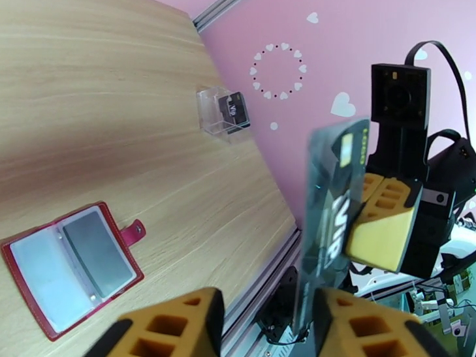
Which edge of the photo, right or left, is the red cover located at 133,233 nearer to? Left
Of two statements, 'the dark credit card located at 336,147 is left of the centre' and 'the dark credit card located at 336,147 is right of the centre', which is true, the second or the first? The second
